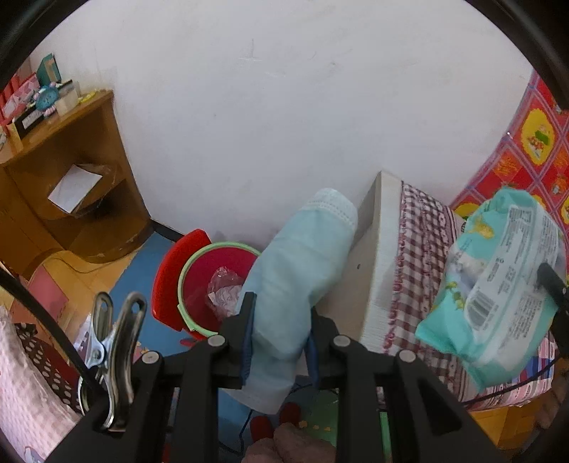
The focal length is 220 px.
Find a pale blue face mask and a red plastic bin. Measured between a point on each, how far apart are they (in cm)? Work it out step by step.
Pale blue face mask: pixel (295, 278), depth ≈ 10.8 cm
Red plastic bin: pixel (199, 306), depth ≈ 53.7 cm
Gap across the image ≈ 25.9 cm
Depth gap = 53.7 - 10.8 = 42.9 cm
Distance = sqrt(gap across the image^2 + depth gap^2) = sqrt(25.9^2 + 42.9^2) = 50.1 cm
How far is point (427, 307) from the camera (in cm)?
22.2
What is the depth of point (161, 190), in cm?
78.1
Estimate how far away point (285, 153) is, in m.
0.47
